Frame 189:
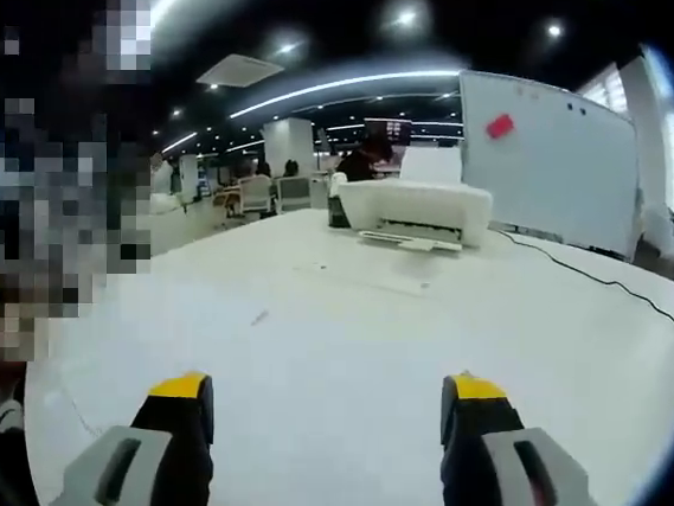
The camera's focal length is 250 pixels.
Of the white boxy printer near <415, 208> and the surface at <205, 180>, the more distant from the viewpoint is the surface at <205, 180>.
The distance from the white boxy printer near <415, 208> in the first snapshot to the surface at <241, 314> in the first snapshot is 51 centimeters.
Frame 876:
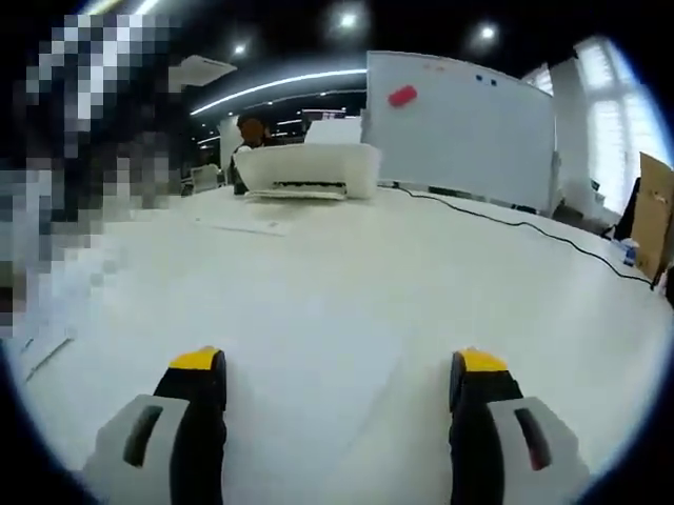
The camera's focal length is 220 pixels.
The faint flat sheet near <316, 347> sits 12 centimeters from the camera.
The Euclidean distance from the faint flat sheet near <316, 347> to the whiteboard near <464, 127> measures 92 centimeters.
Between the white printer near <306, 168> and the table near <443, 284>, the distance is 52 centimeters.
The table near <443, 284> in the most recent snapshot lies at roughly 19 centimeters from the camera.
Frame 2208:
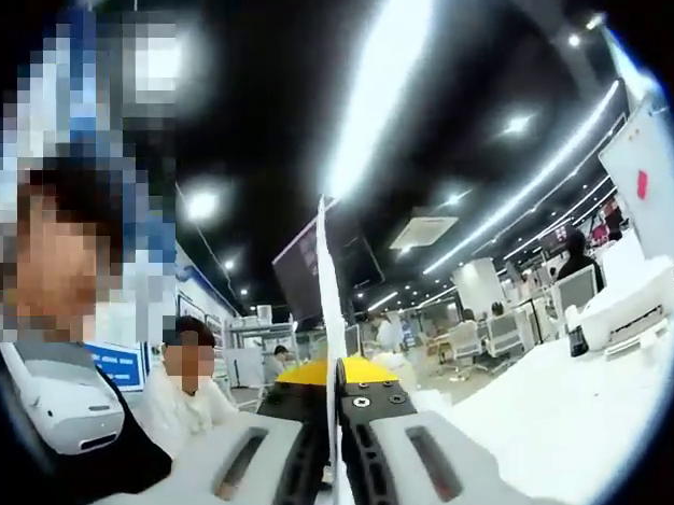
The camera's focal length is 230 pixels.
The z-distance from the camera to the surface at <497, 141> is 219 centimeters.
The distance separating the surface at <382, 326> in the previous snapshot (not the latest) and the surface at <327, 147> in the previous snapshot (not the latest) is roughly 49 centimeters.
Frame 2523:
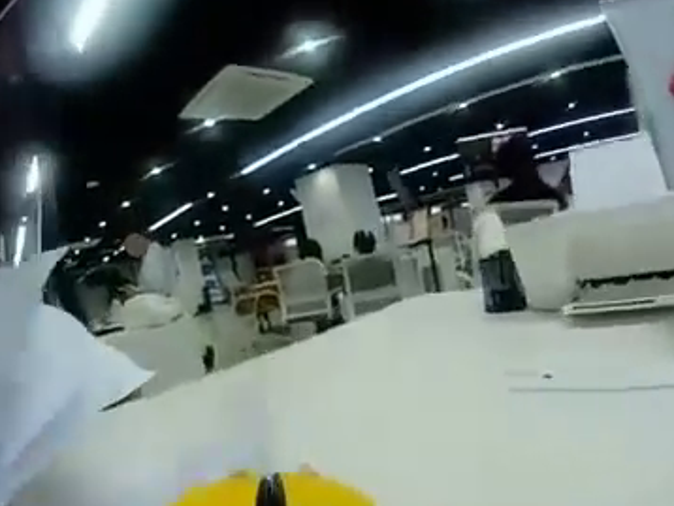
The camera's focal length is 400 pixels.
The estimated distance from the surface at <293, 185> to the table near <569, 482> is 553 centimeters.
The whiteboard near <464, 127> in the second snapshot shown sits 65 centimeters from the camera.
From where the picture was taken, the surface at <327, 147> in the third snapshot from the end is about 51 centimeters away.
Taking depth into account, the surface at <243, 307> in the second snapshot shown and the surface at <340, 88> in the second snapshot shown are 536 centimeters apart.
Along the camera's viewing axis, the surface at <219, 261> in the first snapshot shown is 54 centimeters out.
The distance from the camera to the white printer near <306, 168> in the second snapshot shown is 58 centimeters.
